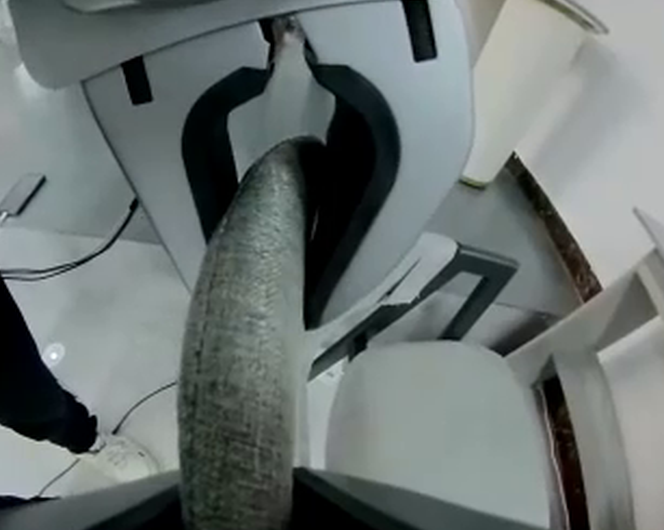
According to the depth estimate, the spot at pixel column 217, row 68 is seven centimetres from the camera.
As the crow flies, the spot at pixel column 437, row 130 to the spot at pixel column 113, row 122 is eight centimetres.
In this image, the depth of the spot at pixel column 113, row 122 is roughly seven centimetres.
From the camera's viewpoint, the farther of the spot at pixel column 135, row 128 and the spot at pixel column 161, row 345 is the spot at pixel column 161, row 345.
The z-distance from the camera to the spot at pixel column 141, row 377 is seventy-one centimetres.
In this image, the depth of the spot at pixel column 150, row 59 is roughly seven centimetres.
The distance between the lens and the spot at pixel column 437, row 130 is nine centimetres.
